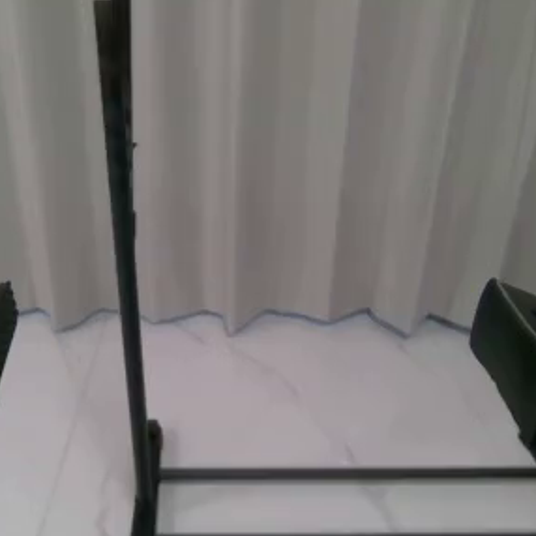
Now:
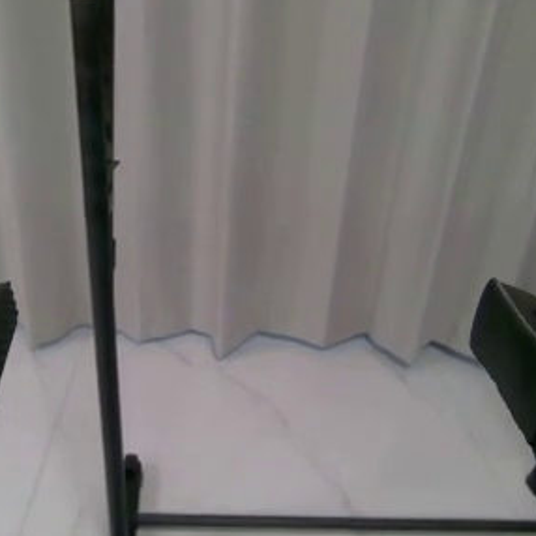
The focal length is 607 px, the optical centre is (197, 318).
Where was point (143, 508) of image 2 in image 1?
[165, 465]
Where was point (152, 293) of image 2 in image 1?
[166, 277]
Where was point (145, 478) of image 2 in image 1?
[165, 441]
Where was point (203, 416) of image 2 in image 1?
[217, 387]
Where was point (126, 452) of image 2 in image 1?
[149, 417]
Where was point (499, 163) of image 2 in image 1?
[485, 143]
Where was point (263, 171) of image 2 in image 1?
[265, 159]
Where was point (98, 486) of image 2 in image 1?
[123, 448]
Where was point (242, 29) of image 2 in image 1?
[241, 27]
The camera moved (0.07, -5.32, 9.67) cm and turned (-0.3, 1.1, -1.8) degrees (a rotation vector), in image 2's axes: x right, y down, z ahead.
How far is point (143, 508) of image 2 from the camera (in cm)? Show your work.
In image 1: (165, 465)
Lens distortion: small
Corrected for the turn = (165, 465) rotated by (0.3, -1.1, 1.8) degrees = (149, 461)
Disparity in y = 461 - 508 = -47 px
Pixels from centre = 461 - 318 = 143 px
Depth = (focal length * move down - pixels from centre * move ahead) / disparity = (607 * (-5.32) - 143 * 9.67) / (-47) = (-3229.24 - 1382.81) / (-47) = -4612.05 / (-47) = 98.1 cm
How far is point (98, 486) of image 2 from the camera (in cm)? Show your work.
In image 1: (123, 448)
Lens distortion: small
Corrected for the turn = (123, 448) rotated by (0.3, -1.1, 1.8) degrees = (107, 442)
Disparity in y = 442 - 486 = -44 px
Pixels from centre = 442 - 318 = 124 px
Depth = (focal length * move down - pixels from centre * move ahead) / disparity = (607 * (-5.32) - 124 * 9.67) / (-44) = (-3229.24 - 1199.08) / (-44) = -4428.32 / (-44) = 100.6 cm
